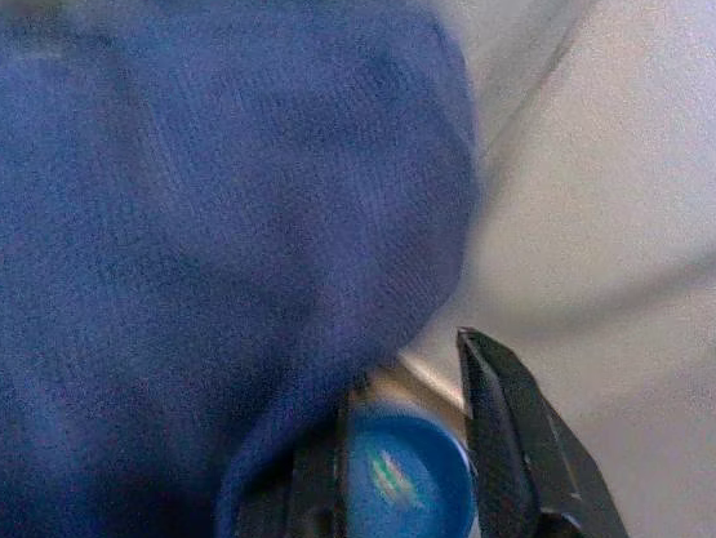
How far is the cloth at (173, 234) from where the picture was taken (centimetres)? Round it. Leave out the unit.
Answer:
8
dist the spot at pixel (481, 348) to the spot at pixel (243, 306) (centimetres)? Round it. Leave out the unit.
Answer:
5
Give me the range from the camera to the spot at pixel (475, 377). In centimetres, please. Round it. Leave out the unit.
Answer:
9
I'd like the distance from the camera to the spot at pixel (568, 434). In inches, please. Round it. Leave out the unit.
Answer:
3
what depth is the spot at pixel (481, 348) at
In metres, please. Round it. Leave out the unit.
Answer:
0.10
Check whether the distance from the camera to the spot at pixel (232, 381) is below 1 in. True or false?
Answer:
False
